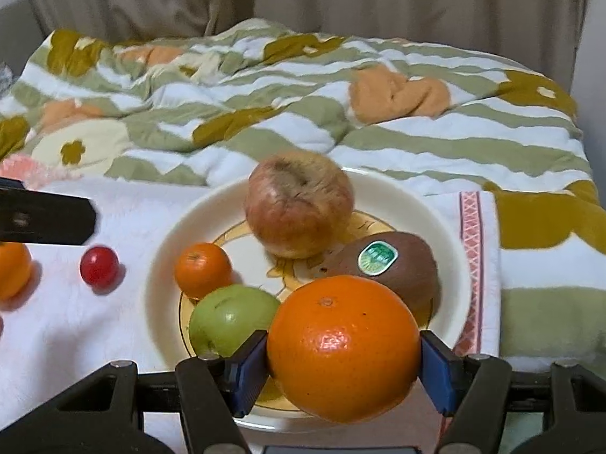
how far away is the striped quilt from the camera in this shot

777 mm

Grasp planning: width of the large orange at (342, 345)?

48 mm

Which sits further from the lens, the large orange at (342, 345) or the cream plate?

The cream plate

